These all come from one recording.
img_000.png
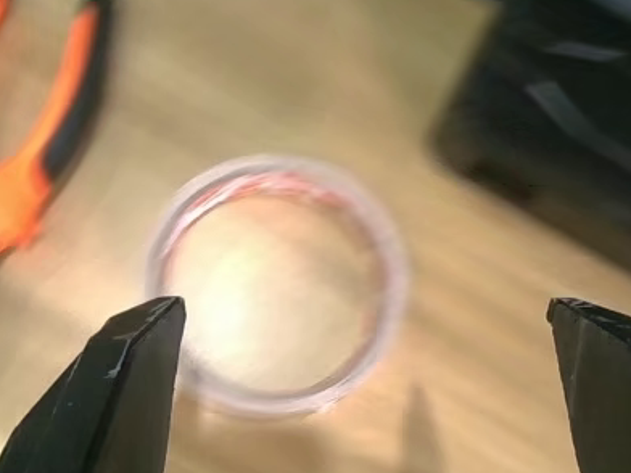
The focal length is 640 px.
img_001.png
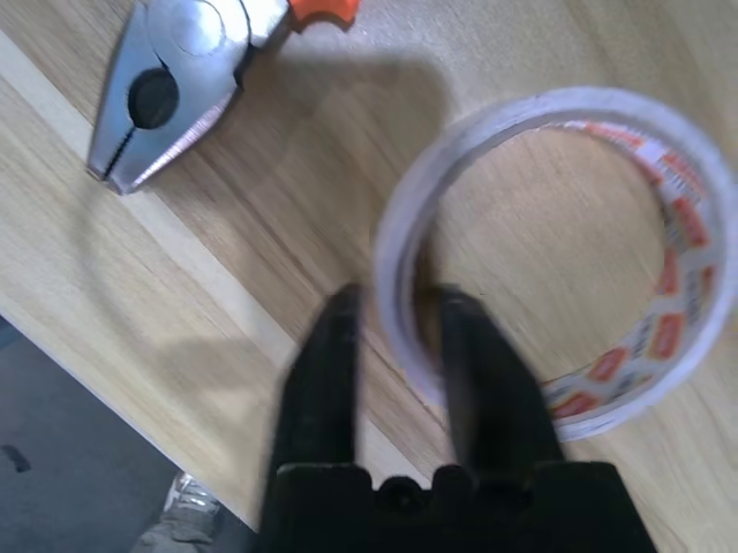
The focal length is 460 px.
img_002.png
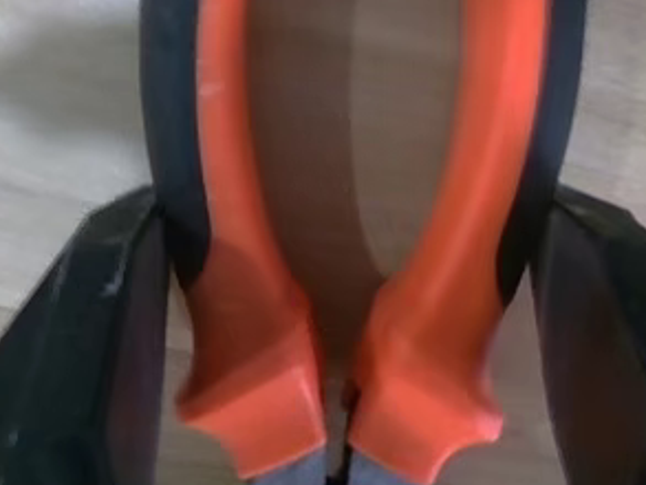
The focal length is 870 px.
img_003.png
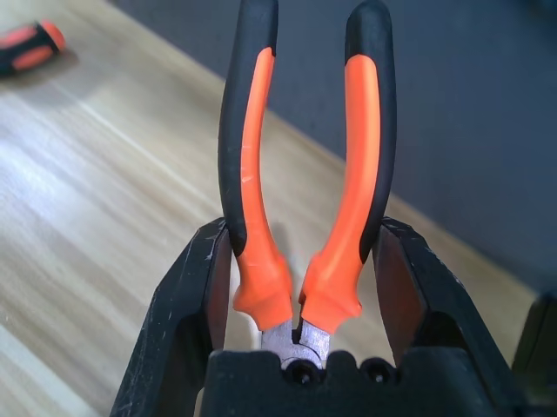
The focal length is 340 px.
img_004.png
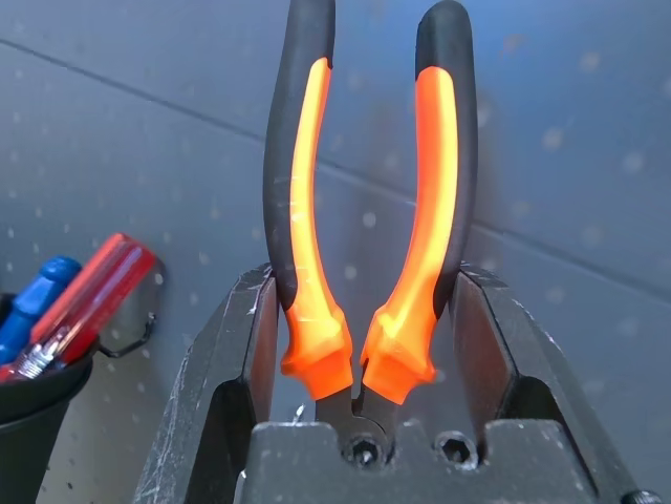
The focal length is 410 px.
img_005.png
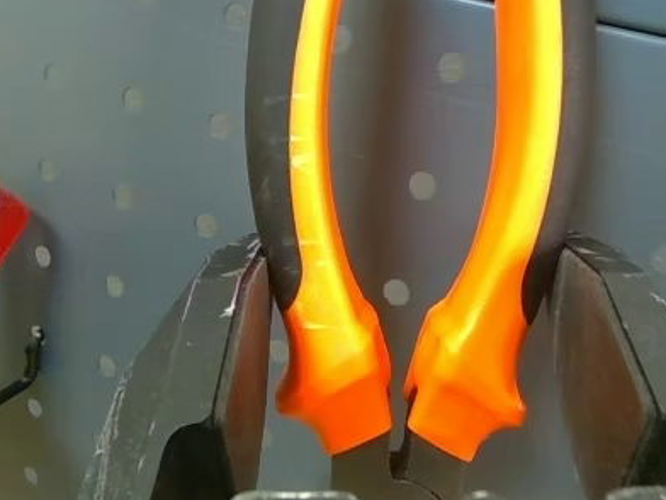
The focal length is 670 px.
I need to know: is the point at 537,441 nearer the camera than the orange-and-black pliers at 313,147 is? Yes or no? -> No.
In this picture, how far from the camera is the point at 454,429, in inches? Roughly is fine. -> 5
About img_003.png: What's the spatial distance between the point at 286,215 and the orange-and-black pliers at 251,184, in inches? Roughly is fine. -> 6
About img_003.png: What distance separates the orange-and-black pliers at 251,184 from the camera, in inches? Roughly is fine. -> 4
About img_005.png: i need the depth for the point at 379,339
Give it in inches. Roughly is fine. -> 5
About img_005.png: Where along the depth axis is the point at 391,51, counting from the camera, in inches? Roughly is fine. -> 5
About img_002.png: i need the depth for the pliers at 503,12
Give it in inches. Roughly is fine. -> 4
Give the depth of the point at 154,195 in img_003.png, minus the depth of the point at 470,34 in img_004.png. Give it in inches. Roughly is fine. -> 5
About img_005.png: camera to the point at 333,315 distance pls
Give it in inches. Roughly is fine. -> 5
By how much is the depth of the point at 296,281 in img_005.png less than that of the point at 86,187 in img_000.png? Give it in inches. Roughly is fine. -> 4
